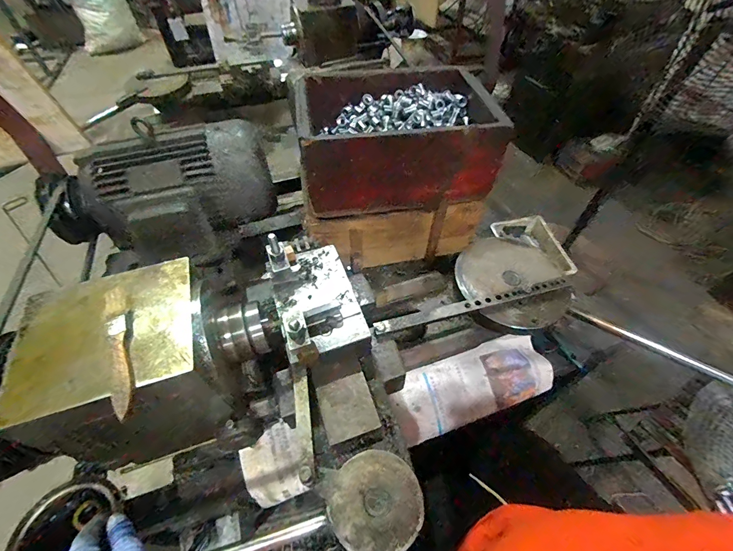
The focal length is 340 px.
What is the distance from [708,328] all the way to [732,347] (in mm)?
112

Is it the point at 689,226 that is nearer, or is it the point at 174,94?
the point at 174,94

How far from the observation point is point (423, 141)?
55.8 cm

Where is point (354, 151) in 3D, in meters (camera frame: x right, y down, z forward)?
(-0.020, -0.201, 0.556)

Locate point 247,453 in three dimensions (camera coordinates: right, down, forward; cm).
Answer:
(-18.2, 27.2, 52.7)

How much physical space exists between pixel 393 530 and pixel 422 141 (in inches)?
20.67

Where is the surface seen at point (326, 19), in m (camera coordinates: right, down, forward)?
(-0.125, -0.808, 1.088)

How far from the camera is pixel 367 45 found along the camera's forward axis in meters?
1.145

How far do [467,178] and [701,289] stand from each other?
6.225 ft

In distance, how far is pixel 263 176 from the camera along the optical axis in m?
0.648

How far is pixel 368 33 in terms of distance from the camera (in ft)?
3.664

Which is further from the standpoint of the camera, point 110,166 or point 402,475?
point 110,166

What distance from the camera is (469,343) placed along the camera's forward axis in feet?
1.813

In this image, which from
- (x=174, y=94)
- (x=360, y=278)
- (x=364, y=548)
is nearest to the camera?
(x=364, y=548)

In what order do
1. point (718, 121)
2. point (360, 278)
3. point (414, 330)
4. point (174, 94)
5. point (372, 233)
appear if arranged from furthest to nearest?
point (718, 121) → point (174, 94) → point (372, 233) → point (360, 278) → point (414, 330)

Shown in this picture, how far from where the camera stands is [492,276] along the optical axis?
59.5 cm

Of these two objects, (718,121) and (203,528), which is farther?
(718,121)

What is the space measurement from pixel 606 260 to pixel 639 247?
23.1cm

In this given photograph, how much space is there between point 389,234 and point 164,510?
59.4 centimetres

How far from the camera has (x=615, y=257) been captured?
1.768 metres

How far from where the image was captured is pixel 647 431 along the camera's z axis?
0.641m

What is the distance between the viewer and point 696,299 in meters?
1.705

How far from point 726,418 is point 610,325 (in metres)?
0.354
